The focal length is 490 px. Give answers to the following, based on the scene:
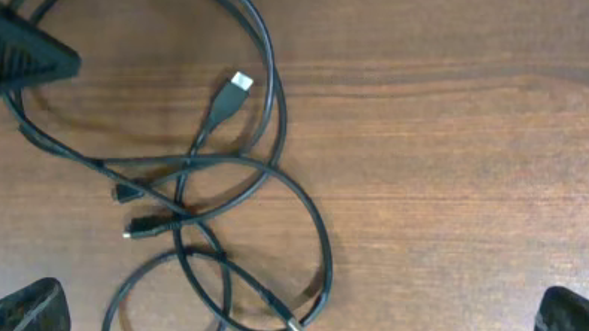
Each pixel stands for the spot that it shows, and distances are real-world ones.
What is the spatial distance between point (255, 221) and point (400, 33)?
172 mm

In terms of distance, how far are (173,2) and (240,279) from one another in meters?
0.23

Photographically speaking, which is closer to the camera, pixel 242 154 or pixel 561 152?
pixel 561 152

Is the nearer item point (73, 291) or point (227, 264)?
point (227, 264)

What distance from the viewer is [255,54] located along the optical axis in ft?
1.21

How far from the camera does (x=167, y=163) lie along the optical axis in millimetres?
378

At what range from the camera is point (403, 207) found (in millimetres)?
332

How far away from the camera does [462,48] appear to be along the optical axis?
1.087 ft

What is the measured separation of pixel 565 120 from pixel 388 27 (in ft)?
0.44

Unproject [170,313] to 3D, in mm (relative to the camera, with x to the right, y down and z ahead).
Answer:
(-91, 109, 367)

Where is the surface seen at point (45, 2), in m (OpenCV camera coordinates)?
(-0.220, -0.144, 0.423)

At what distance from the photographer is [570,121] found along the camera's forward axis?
310 millimetres

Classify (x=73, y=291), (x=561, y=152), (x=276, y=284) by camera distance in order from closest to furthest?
1. (x=561, y=152)
2. (x=276, y=284)
3. (x=73, y=291)

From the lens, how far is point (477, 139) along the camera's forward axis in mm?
323

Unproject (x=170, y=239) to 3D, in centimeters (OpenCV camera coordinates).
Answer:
(-9.3, 5.5, 37.2)

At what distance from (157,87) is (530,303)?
310mm

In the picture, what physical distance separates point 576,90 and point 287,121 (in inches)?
7.78

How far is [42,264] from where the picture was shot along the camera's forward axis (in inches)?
15.68

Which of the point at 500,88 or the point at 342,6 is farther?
the point at 342,6

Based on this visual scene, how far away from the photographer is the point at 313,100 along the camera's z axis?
1.163ft

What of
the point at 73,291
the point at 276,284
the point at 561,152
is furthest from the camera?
the point at 73,291

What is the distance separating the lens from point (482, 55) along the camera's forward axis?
328 mm

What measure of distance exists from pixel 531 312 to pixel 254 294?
0.605 ft
